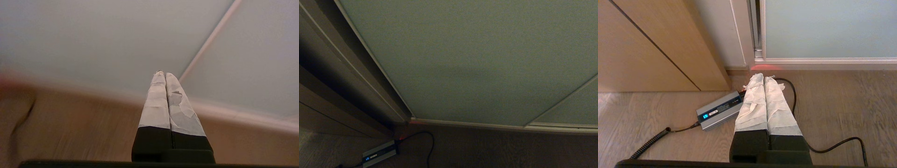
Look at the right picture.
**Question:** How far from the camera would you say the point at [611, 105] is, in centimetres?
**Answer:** 85.4 cm

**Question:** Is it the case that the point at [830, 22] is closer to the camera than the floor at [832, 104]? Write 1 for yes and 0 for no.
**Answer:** 1

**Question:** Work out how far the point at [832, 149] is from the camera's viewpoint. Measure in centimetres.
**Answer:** 63.8 cm

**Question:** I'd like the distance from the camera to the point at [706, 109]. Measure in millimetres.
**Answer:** 722 mm

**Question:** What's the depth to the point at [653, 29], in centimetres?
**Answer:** 41.2 cm

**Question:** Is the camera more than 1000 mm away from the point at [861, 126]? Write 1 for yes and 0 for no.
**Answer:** 0

